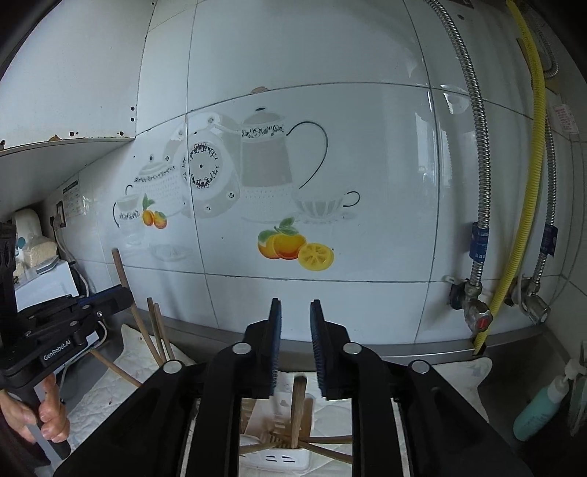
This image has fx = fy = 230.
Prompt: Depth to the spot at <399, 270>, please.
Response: Approximately 268 mm.

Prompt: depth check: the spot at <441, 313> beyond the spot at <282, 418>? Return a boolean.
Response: true

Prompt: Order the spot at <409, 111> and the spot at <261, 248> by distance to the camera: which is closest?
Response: The spot at <409, 111> is closer.

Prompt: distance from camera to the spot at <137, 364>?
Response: The depth is 387 mm.

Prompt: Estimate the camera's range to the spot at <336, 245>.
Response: Around 277 mm.

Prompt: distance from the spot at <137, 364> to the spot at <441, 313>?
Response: It comes to 622 mm.

